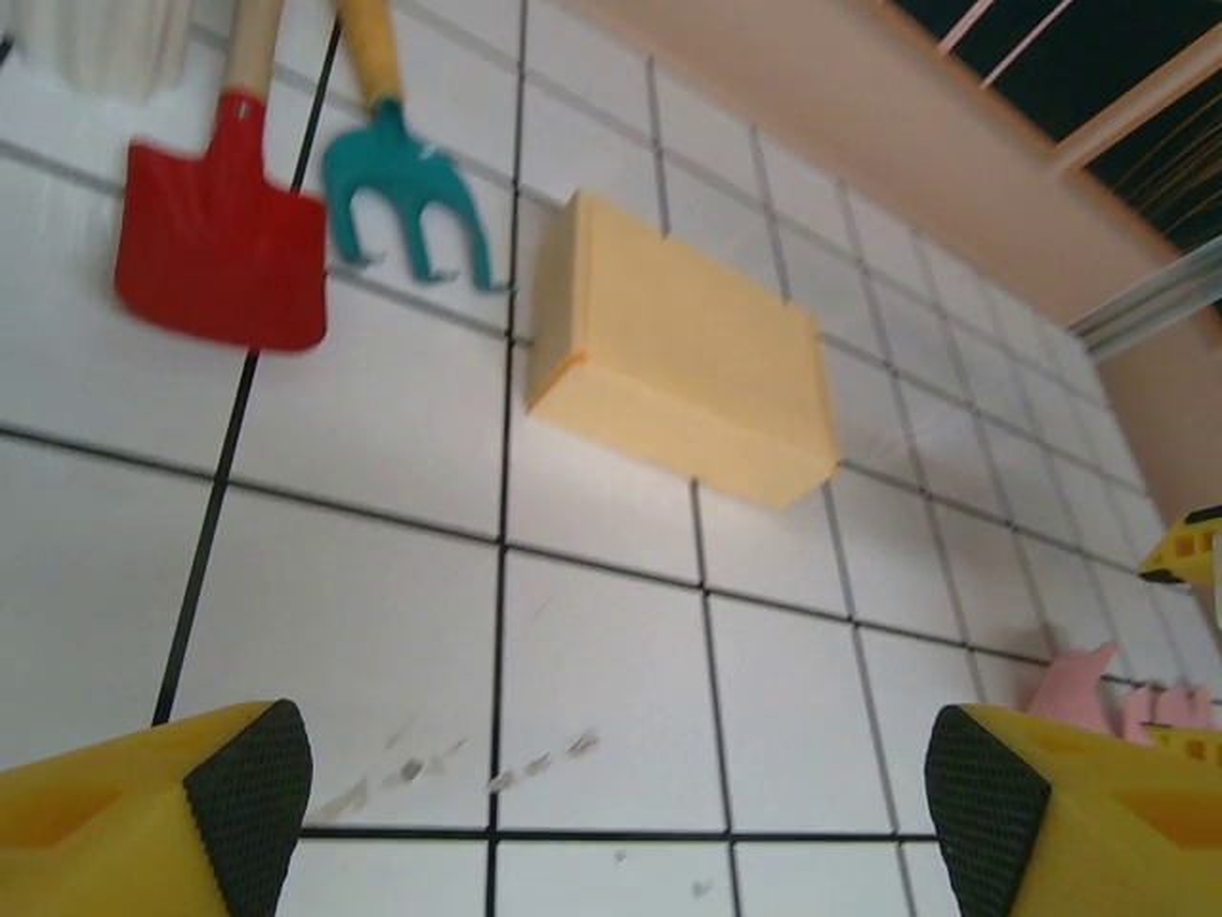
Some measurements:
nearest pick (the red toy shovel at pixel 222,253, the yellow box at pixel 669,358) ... The red toy shovel.
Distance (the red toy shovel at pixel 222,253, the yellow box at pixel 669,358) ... 177 mm.
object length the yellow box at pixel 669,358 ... 161 mm.
